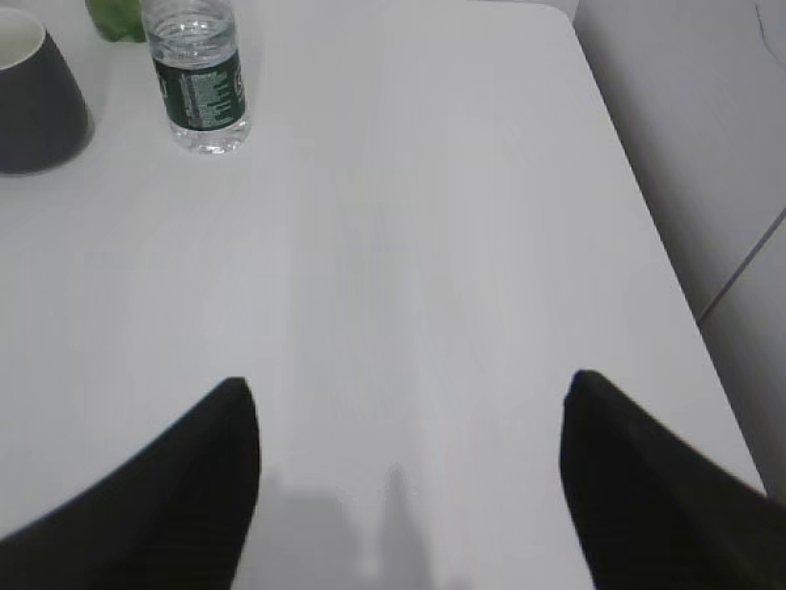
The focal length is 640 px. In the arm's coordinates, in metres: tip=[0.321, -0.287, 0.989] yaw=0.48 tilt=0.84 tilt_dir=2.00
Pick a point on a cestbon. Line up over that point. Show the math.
Cestbon: pixel (197, 76)
Going straight down, the gripper lands at: (384, 519)
Error right in the image: about -0.123 m
Error up in the image: about 0.269 m
Image right, in the arm's axes = (cos(yaw), sin(yaw)) = (cos(0.48), sin(0.48)) = (0.887, 0.462)
Image up, in the arm's axes = (-sin(yaw), cos(yaw)) = (-0.462, 0.887)
Move = error right * image right + error up * image up = -0.123 * (0.887, 0.462) + 0.269 * (-0.462, 0.887) = (-0.233, 0.182) m
Target = tip + move = (0.321, -0.287) + (-0.233, 0.182) = (0.088, -0.105) m
Distance to move = sqrt((-0.233)^2 + 0.182^2) = 0.296 m
Lined up to begin with (within 0.02 m)? 0.296 >= 0.02, so no
